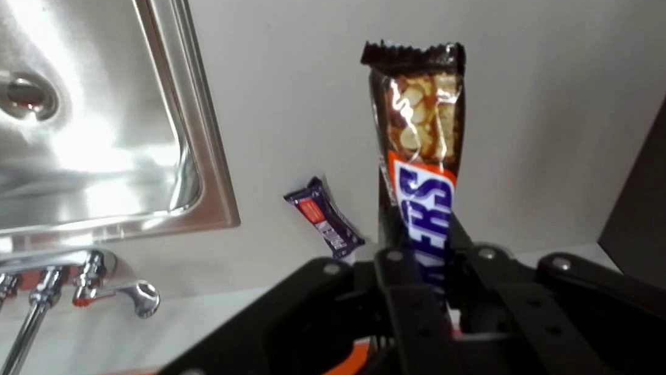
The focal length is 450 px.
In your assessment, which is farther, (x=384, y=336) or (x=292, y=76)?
(x=292, y=76)

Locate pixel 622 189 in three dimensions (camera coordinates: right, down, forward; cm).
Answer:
(38.3, 0.3, 59.3)

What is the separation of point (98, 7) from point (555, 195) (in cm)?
58.6

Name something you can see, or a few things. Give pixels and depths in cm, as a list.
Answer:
- bar (422, 132): 14.0 cm

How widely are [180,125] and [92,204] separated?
5.96 inches

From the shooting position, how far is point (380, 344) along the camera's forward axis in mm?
117

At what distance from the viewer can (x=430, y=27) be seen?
43.2cm

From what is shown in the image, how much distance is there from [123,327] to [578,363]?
0.64m

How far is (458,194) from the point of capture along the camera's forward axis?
56.8 centimetres

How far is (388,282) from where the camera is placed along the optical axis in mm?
115

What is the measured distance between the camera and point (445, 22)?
1.414ft

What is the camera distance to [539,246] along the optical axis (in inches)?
25.64

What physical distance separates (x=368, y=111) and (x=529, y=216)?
28.8 centimetres

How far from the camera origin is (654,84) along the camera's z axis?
49.6 centimetres

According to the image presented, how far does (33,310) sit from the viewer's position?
1.676 feet

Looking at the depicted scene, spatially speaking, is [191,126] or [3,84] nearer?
[191,126]

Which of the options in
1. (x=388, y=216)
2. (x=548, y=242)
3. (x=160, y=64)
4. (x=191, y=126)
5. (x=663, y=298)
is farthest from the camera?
(x=548, y=242)

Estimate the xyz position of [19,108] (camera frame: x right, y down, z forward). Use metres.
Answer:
(-0.380, -0.096, 0.547)
